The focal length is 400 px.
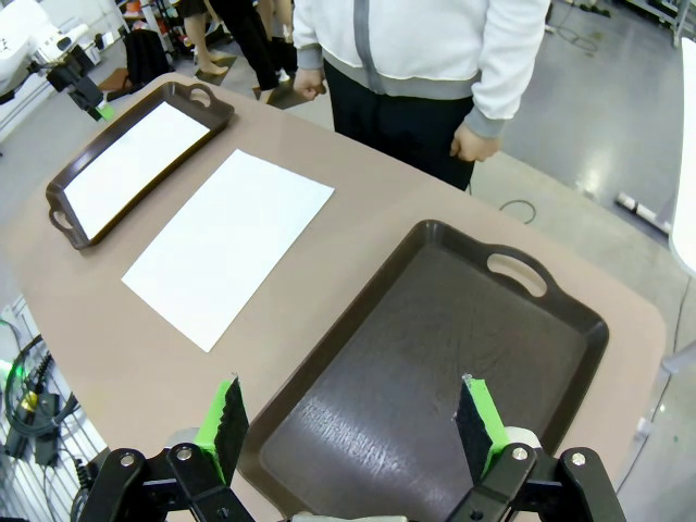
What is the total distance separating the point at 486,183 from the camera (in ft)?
5.373

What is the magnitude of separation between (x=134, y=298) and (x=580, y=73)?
254.2 cm

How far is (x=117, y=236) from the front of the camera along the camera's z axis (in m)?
0.569

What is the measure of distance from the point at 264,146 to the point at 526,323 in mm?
503

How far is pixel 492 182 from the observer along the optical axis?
1.633 m

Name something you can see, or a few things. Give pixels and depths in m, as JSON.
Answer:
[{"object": "bare tray", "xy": [436, 349], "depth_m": 0.438}]

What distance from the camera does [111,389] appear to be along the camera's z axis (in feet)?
1.478

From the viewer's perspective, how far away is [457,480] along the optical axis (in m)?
0.361

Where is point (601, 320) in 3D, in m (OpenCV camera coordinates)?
(0.300, 0.054, 0.388)

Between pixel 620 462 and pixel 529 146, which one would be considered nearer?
pixel 620 462

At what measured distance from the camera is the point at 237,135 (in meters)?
0.683

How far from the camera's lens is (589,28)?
2111 mm

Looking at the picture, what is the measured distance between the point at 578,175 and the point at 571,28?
154.6 cm

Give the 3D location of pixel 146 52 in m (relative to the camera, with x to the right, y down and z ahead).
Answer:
(-1.253, -1.414, 2.055)

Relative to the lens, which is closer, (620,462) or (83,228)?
(620,462)

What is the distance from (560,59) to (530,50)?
7.012ft

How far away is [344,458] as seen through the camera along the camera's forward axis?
1.325 ft
